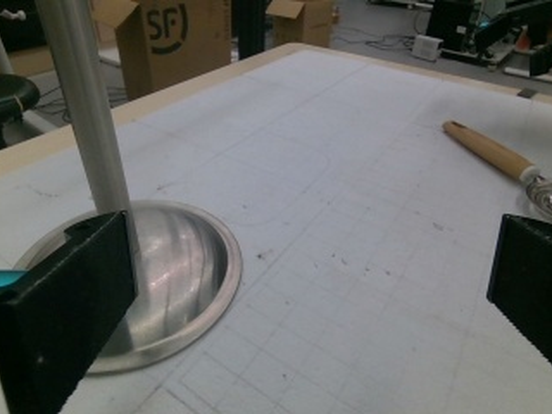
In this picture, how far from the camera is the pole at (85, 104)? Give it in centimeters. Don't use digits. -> eighteen centimetres
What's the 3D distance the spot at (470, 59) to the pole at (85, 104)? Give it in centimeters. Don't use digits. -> three hundred forty-one centimetres
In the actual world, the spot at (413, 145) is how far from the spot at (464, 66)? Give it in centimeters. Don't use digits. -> two hundred ninety-seven centimetres
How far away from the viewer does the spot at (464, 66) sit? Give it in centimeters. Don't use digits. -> two hundred eighty-eight centimetres
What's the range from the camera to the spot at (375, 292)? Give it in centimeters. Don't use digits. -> twenty-four centimetres
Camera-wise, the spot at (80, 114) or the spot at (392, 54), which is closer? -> the spot at (80, 114)
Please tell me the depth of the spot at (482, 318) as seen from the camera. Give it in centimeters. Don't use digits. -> twenty-three centimetres
